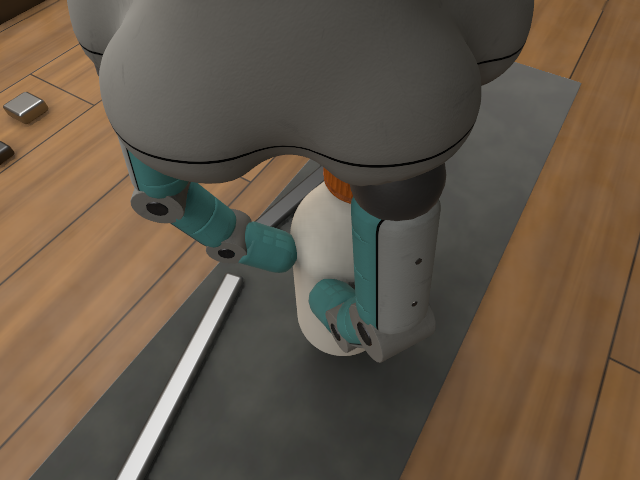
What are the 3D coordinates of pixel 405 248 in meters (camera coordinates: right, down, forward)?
(0.022, 0.002, 0.112)

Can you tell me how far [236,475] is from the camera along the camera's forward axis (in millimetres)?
308

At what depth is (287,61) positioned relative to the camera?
0.08 meters

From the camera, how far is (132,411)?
1.090 ft

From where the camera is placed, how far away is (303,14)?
0.07m

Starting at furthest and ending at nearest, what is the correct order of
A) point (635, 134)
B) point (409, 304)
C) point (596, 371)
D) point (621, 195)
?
1. point (635, 134)
2. point (621, 195)
3. point (596, 371)
4. point (409, 304)

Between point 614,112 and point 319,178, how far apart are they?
0.37 meters

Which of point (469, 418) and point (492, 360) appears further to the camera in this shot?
point (492, 360)

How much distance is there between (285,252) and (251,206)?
9.44 inches

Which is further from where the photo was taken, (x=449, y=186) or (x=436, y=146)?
(x=449, y=186)

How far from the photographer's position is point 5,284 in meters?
0.40

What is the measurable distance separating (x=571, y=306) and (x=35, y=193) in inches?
20.89

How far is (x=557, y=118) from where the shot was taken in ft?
1.69

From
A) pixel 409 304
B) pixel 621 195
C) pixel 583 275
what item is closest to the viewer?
pixel 409 304

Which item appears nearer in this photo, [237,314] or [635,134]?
[237,314]

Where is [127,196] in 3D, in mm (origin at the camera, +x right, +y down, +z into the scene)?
(-199, -45, 456)

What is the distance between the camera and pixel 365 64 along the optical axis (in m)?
0.08

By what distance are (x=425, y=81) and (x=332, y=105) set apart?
0.058ft

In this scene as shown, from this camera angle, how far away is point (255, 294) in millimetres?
387

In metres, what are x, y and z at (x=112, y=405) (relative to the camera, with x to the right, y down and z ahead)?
(-0.158, 0.126, 0.335)

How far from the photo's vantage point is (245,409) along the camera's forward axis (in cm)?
33.3

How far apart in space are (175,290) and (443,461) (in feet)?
0.84

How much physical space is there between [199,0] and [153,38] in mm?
12
